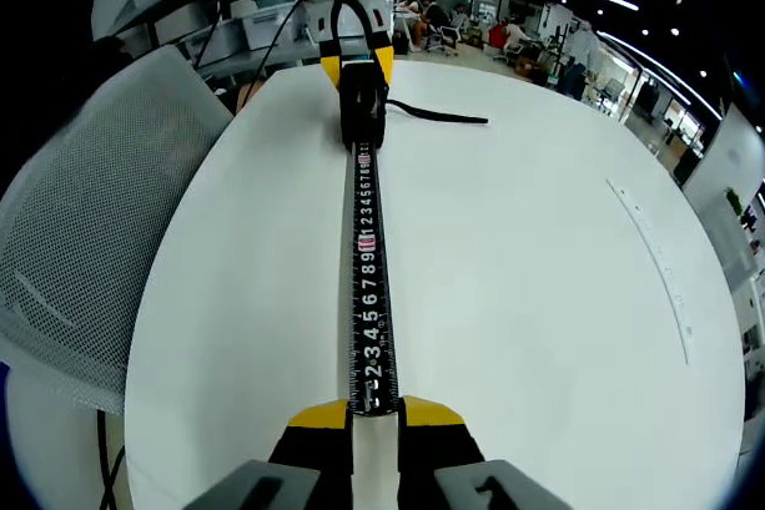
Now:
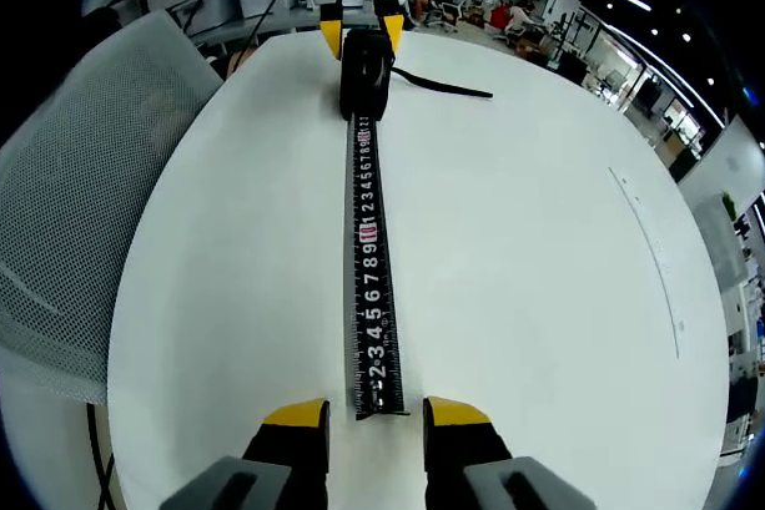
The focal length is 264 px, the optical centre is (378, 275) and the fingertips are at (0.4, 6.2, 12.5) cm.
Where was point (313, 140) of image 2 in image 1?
[317, 170]
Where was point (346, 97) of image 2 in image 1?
[346, 127]
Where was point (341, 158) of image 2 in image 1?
[343, 187]
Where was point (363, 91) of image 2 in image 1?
[361, 120]
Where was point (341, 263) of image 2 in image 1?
[338, 269]
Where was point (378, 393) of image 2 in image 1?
[372, 392]
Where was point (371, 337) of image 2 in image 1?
[367, 337]
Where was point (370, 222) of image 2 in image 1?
[368, 234]
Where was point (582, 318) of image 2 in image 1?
[579, 327]
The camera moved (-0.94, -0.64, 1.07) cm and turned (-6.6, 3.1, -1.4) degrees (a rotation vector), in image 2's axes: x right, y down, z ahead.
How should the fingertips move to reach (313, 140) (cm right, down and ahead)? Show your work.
Match in image 1: (317, 170)
Lens distortion: too large to triangulate
Estimated depth ≈ 20.3 cm
Right of the camera ≈ -5.6 cm
Down from the camera ≈ -11.8 cm
From the fingertips = (right, down, depth) - fingertips = (-5.6, -11.8, 20.3) - (0.4, 6.2, 12.5) = (-6.0, -18.0, 7.8) cm
Would closing now pinch that exact spot? no
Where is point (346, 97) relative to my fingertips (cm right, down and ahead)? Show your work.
Match in image 1: (346, 127)
Lens distortion: too large to triangulate
Estimated depth ≈ 19.9 cm
Right of the camera ≈ -3.0 cm
Down from the camera ≈ -16.1 cm
From the fingertips = (right, down, depth) - fingertips = (-3.0, -16.1, 19.9) - (0.4, 6.2, 12.5) = (-3.4, -22.3, 7.4) cm
Would closing now pinch that exact spot? no
